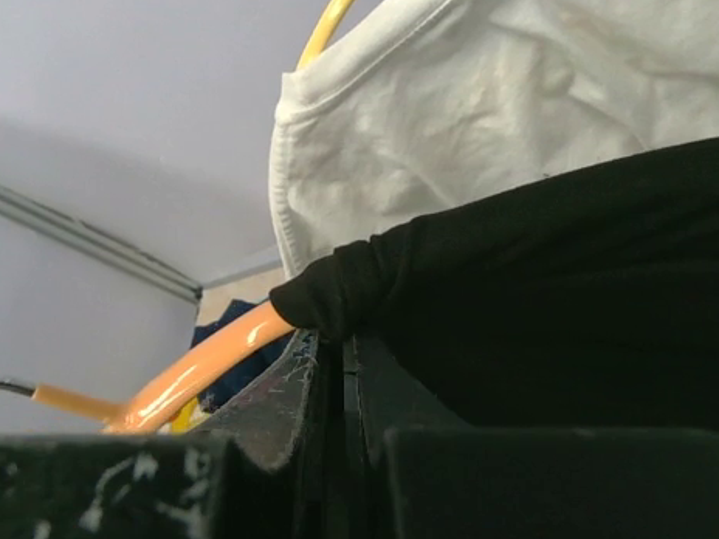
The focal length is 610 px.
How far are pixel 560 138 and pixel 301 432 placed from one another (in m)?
0.28

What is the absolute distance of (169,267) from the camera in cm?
107.2

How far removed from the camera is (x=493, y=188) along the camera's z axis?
0.34 meters

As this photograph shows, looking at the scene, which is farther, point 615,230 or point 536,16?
point 536,16

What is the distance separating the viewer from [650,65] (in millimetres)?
285

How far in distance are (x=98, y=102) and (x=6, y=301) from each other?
0.35 metres

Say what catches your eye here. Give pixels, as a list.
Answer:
- black t-shirt (637, 295)

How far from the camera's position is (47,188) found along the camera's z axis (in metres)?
0.88

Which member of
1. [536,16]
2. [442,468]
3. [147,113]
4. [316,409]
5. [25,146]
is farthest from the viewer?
[25,146]

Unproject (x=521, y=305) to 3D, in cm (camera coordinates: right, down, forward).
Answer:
(4.4, 1.0, 16.6)

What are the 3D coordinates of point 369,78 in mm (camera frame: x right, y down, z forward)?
(5, -89, 279)

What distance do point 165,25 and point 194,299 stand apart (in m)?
0.60

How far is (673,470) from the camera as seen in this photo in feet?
0.11

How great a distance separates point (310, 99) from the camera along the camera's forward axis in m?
0.28

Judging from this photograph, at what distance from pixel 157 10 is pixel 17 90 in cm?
23.6

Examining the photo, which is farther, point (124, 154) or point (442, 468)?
point (124, 154)

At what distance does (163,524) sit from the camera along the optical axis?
1.25 inches

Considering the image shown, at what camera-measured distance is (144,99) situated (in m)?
0.69
